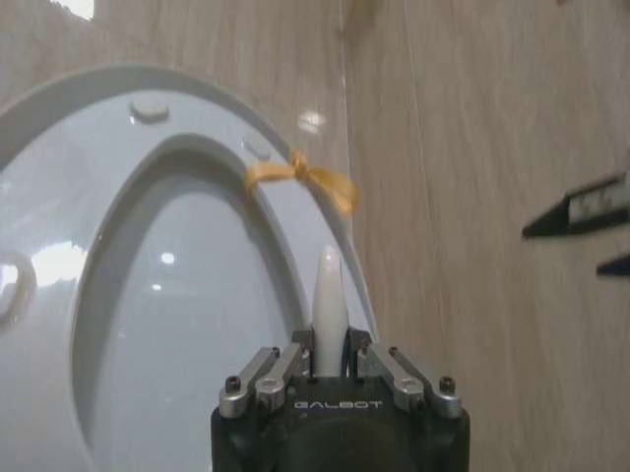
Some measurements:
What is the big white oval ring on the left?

It is a toilet seat.

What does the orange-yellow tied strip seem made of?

Ribbon or fabric

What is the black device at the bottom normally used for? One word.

Gripping

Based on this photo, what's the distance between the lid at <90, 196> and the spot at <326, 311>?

231 mm

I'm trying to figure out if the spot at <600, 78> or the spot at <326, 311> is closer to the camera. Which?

The spot at <326, 311>

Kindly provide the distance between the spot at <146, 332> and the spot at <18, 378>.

114 mm

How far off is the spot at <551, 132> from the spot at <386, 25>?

589 mm

